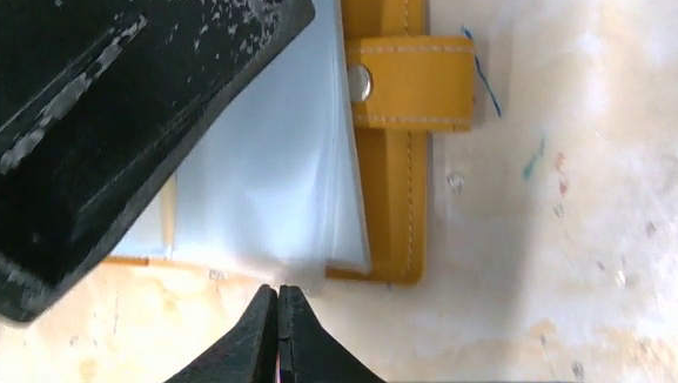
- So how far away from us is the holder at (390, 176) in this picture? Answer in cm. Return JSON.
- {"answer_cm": 14.0}
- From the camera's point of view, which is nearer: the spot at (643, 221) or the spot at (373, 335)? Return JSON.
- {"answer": "spot at (643, 221)"}
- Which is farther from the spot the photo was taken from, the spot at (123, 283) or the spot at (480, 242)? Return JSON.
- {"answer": "spot at (123, 283)"}
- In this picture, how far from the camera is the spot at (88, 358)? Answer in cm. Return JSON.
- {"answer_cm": 20.1}
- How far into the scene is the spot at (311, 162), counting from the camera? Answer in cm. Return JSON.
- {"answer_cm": 14.3}
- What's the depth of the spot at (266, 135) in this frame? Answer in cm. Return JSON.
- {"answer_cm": 14.8}
